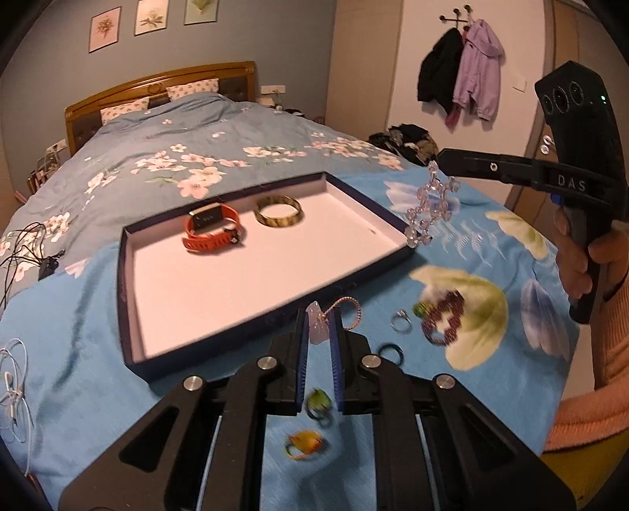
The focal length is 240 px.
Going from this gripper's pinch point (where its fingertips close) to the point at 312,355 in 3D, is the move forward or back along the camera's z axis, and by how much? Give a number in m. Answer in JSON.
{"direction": "forward", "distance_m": 0.042}

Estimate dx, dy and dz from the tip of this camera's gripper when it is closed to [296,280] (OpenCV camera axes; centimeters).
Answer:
(-1.9, -0.9, 9.7)

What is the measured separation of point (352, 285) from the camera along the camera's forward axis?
214mm

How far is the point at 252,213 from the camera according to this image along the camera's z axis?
1.011 ft

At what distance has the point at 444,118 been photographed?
4.506 feet

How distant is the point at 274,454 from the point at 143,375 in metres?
0.106

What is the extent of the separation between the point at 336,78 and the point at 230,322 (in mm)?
2695

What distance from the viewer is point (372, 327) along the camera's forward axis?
195 mm

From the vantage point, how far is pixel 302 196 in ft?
1.151

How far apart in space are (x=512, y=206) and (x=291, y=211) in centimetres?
158.9

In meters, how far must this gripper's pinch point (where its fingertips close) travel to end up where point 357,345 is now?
0.043

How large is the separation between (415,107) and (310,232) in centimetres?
183.9

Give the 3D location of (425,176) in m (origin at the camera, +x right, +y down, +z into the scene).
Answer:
(0.240, -0.172, 0.483)

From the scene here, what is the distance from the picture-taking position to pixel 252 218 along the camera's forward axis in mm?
300

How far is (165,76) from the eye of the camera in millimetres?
1301

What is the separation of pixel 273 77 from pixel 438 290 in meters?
2.480

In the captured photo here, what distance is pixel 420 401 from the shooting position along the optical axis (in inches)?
2.44

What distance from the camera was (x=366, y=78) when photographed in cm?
178.1

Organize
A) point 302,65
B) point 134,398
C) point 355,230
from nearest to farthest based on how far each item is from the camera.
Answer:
point 134,398, point 355,230, point 302,65

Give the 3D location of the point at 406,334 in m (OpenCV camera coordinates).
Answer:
(0.077, 0.069, 0.191)

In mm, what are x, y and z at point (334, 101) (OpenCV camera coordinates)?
(185, -1645, 2247)

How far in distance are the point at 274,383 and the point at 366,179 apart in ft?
1.312

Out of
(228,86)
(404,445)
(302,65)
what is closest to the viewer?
(404,445)

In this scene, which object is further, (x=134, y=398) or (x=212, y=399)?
(x=134, y=398)

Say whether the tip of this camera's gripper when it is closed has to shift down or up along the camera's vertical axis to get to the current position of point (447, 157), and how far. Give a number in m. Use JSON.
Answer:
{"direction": "up", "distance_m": 0.101}

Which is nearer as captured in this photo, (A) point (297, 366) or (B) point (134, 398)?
(A) point (297, 366)
